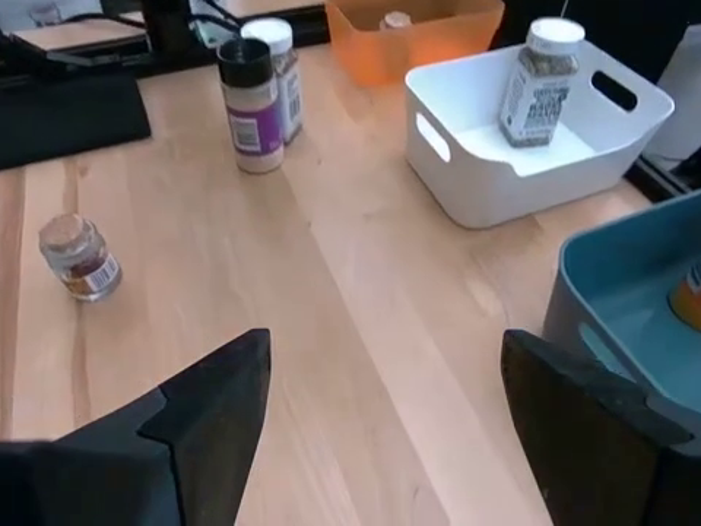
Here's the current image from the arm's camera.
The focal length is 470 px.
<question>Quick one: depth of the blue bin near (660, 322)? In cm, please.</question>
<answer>about 34.8 cm</answer>
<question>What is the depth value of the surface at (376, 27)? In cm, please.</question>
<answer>about 60.2 cm</answer>
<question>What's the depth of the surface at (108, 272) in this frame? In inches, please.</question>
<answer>about 13.7 in</answer>
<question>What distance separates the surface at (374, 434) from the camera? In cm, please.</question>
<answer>about 29.7 cm</answer>
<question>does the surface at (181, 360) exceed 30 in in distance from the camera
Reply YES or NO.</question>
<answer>NO</answer>
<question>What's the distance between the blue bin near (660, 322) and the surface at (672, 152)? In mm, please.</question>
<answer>about 1854 mm</answer>
